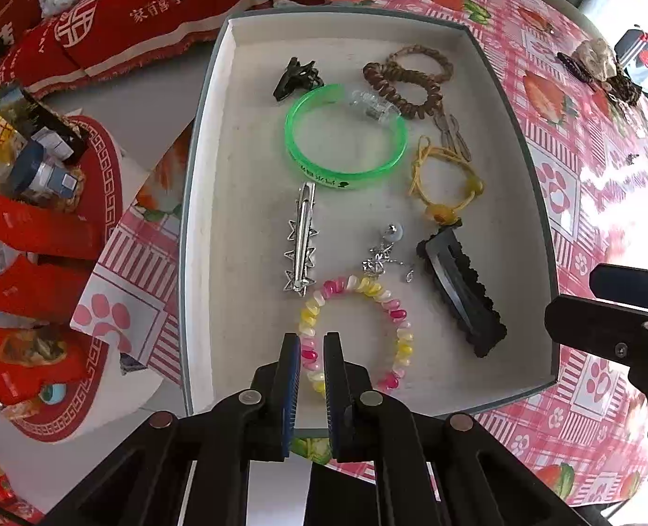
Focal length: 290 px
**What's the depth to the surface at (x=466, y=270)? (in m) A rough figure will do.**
0.16 m

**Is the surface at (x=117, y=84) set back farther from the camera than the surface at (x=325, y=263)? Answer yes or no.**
yes

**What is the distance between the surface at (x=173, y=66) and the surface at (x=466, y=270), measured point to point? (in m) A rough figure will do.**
1.23 m

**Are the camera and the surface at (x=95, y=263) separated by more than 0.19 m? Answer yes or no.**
yes

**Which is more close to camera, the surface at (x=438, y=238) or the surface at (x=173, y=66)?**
the surface at (x=438, y=238)

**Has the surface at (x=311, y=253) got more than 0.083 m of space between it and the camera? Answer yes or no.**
yes

